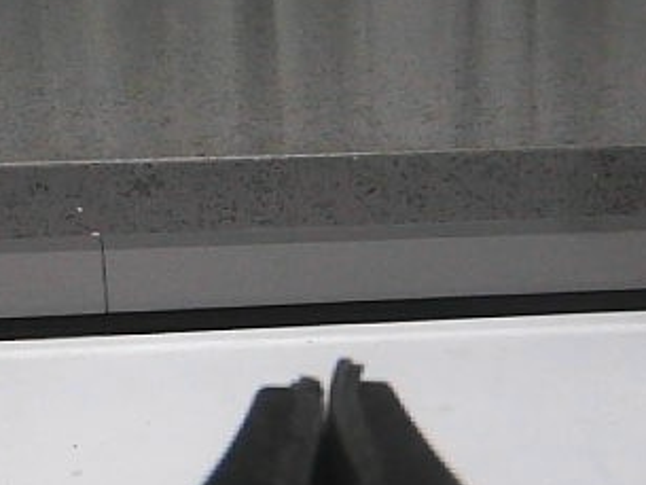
If I drew a straight line from the point at <323, 371> to the point at <157, 242>, how long would it be? (in cm) Number only. 10.7
What's the distance to the point at <157, 242> from the camera position? (in cm) Number only. 52.8
What distance is the point at <411, 259> from the camera at? (in cm) Number only. 54.4
which one is more distant the point at <41, 250> or the point at <363, 414> point at <41, 250>
Can you tell how far the point at <460, 418> is from the camera? (in cm) Number only. 46.8
Camera distance of the point at <323, 371>? (in cm) Number only. 50.5
How far back from the lens is the point at <511, 119>? (in cm) Number only. 55.6
How much is the distance from the point at <41, 250> to the point at <511, 119>? (in cm) Number only. 25.5
